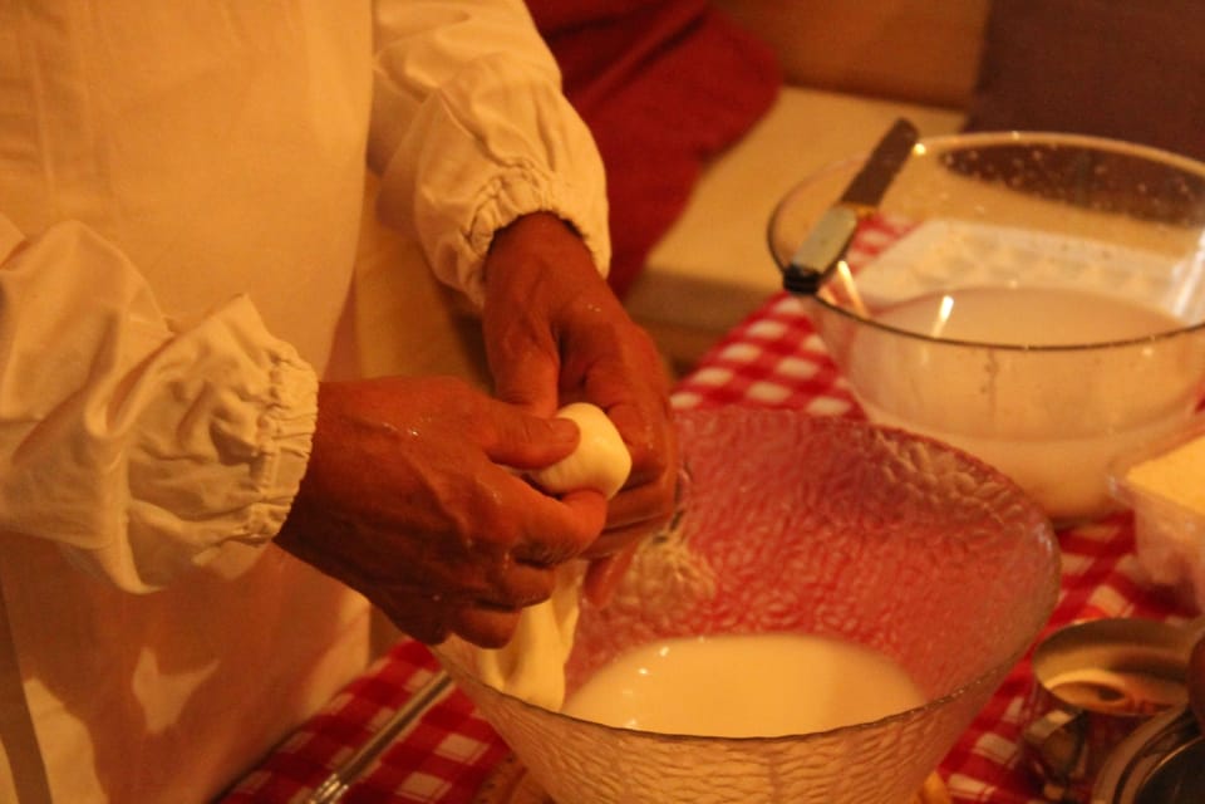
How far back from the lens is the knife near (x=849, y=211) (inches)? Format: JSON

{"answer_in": 63.5}

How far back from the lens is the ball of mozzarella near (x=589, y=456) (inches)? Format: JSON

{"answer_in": 46.9}

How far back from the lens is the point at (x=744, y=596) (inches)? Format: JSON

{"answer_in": 54.9}

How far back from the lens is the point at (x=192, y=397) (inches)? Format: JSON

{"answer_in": 42.9}

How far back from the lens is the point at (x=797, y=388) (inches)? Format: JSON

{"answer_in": 67.7}

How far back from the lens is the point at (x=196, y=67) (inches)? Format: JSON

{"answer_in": 48.2}

